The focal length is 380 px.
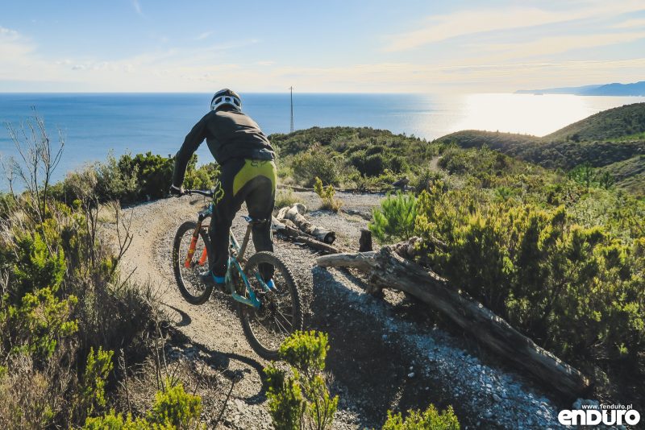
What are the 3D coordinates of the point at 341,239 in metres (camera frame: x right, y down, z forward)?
(0.39, 0.50, 7.84)

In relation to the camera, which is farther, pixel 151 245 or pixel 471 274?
pixel 151 245

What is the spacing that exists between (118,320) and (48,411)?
1.39m

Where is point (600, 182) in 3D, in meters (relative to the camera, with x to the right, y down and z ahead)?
(15.47, -1.82, 21.39)

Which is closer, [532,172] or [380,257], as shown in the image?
[380,257]

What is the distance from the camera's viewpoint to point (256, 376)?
12.5ft

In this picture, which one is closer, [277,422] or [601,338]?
[277,422]

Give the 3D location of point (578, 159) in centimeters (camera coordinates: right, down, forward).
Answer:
(2666, -584, 4000)

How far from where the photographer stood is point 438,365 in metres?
3.62

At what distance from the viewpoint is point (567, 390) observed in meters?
3.10

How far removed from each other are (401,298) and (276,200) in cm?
656

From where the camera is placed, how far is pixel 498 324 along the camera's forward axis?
356 centimetres

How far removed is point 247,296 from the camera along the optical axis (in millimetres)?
4387

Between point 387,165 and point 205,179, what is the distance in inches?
456

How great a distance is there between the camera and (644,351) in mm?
3354

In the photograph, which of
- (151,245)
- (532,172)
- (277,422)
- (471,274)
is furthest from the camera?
(532,172)

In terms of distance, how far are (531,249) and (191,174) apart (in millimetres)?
11791

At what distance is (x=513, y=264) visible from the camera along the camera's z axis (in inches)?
156

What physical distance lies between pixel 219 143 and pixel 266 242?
1.22 metres

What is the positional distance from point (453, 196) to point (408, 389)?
337 centimetres

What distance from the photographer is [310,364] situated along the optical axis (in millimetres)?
2383

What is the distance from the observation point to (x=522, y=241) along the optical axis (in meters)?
3.90

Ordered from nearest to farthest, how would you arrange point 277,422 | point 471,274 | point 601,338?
1. point 277,422
2. point 601,338
3. point 471,274
